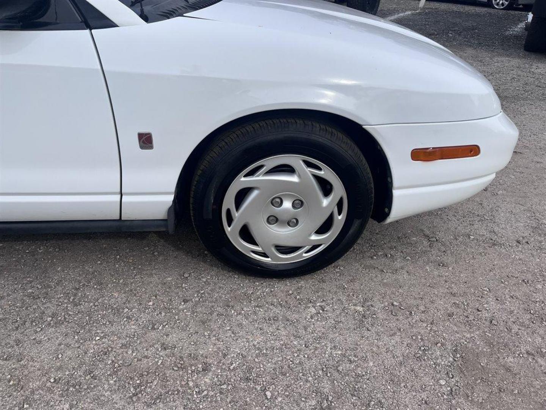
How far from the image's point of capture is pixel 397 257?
2664 millimetres

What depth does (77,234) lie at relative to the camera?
273 centimetres

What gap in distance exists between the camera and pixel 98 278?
2.41 m

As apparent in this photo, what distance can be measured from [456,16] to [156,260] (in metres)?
9.04

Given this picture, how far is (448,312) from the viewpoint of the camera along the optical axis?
2289 mm

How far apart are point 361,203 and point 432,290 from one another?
618 mm

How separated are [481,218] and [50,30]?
103 inches

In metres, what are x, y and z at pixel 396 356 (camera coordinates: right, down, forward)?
(0.53, 0.65, 2.04)

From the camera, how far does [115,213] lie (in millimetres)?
2158

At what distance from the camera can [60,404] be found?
1.78 meters

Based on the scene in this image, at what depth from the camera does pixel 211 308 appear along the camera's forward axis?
2.26 m

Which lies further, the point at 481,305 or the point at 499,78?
the point at 499,78

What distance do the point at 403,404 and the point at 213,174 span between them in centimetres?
121

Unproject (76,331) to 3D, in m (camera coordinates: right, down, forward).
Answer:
(-0.87, 0.56, 2.10)

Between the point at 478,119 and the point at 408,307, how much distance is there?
0.95 m

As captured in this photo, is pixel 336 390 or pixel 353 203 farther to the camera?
pixel 353 203

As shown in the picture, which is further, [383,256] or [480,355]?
[383,256]

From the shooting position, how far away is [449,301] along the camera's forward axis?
92.8 inches

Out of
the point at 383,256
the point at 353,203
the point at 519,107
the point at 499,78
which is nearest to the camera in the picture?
the point at 353,203

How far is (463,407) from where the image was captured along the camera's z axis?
6.04 feet

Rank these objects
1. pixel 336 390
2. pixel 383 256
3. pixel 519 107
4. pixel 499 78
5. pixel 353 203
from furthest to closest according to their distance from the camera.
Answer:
pixel 499 78
pixel 519 107
pixel 383 256
pixel 353 203
pixel 336 390

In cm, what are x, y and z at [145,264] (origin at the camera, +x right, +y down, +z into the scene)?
(-68, 31, 253)

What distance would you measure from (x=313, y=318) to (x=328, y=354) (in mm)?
222
